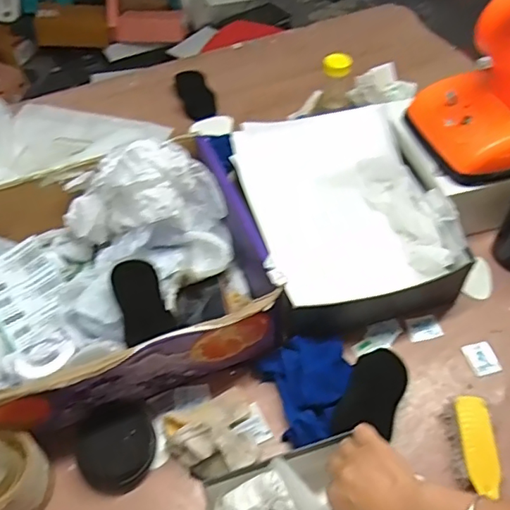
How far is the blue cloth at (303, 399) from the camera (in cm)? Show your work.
Edge pixels: (292, 338), (330, 435)
True size ≈ 13.2 cm
Size in pixels = √((330 - 292)² + (435 - 338)²) = 104 px
Focal length ≈ 540 px
Distance = focal length · true size / size in pixels = 540 · 13.2 / 104 = 68.5 cm
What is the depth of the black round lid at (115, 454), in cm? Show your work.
Edge pixels: (116, 402), (116, 495)
True size ≈ 11.0 cm
Size in pixels = 495 - 402 = 93 px
Distance = focal length · true size / size in pixels = 540 · 11.0 / 93 = 63.9 cm
